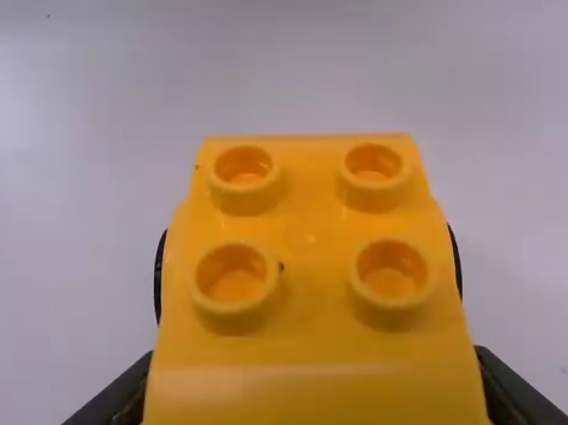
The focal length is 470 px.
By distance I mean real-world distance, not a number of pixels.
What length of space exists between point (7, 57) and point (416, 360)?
0.212m

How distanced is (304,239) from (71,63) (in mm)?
166

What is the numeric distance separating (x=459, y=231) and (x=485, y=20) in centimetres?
12.8

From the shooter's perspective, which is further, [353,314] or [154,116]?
[154,116]

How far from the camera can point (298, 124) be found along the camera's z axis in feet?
0.535

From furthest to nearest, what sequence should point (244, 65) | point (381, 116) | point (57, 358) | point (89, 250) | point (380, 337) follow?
point (244, 65)
point (381, 116)
point (89, 250)
point (57, 358)
point (380, 337)

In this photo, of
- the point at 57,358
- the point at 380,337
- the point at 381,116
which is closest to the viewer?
the point at 380,337

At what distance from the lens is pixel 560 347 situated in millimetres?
106

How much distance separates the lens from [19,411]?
0.105 meters

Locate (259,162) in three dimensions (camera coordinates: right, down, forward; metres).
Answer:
(-0.004, -0.009, 0.081)

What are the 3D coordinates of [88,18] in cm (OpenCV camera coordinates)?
(-9.1, -9.1, 22.0)

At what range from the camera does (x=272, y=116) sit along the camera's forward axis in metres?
0.167

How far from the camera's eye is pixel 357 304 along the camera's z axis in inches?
2.48

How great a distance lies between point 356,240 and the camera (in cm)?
7.2

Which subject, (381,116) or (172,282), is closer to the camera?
(172,282)

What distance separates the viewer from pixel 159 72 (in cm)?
18.9

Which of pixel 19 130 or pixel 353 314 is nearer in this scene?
pixel 353 314

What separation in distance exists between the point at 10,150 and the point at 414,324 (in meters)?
0.152

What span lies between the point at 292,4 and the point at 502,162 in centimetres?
13.2

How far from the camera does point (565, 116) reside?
160mm

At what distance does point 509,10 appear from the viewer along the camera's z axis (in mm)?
212

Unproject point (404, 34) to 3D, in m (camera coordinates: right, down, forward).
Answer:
(0.053, -0.078, 0.200)

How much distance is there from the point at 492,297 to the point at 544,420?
0.057m
